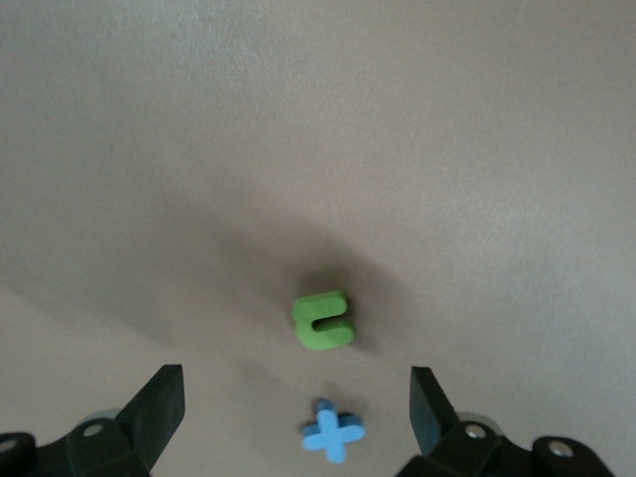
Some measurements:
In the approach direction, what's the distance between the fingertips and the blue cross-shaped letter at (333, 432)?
1.5 centimetres
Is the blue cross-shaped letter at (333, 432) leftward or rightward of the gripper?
right
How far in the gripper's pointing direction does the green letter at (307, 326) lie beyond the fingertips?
0.7 centimetres
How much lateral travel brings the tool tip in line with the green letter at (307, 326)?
right 0.4 centimetres
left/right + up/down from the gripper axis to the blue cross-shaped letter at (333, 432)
right 1.6 centimetres, then down 2.9 centimetres
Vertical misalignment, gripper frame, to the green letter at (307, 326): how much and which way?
up 2.5 centimetres
